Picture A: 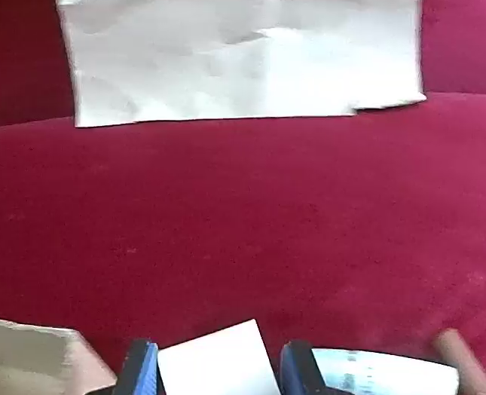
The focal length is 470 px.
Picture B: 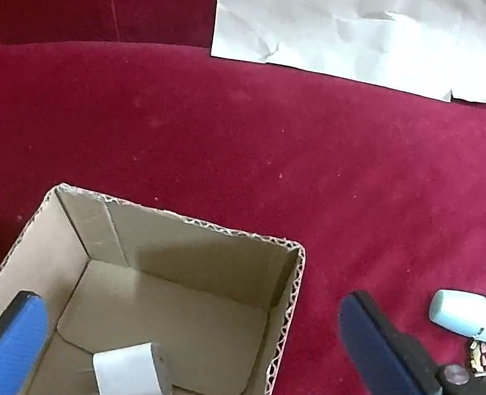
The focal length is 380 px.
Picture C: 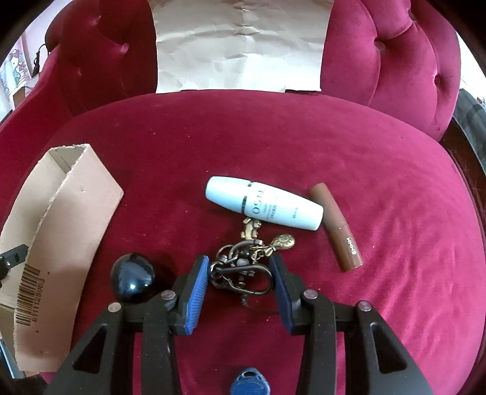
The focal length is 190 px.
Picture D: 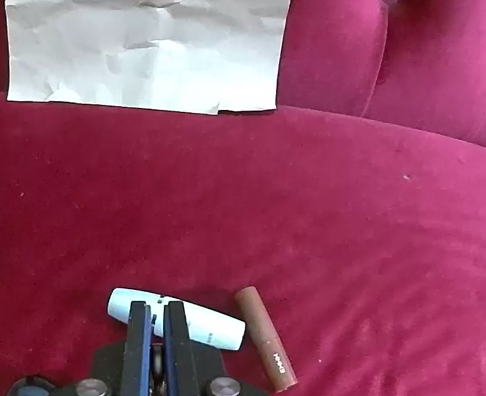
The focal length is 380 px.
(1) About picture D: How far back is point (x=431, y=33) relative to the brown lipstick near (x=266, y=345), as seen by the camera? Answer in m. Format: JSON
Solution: {"answer_m": 0.159}
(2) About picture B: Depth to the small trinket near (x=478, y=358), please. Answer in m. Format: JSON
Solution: {"answer_m": 0.184}
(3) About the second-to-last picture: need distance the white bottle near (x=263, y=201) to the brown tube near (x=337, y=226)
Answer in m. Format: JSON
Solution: {"answer_m": 0.059}
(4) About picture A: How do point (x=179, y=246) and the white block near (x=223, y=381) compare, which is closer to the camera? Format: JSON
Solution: {"answer": "white block near (x=223, y=381)"}
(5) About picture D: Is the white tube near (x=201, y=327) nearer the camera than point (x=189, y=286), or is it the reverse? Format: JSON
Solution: {"answer": "white tube near (x=201, y=327)"}
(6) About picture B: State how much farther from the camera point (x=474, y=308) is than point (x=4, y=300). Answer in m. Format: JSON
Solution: {"answer_m": 0.049}
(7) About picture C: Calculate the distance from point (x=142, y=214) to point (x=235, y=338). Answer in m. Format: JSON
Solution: {"answer_m": 0.130}
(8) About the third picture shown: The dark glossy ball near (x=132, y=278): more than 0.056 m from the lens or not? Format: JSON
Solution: {"answer": true}
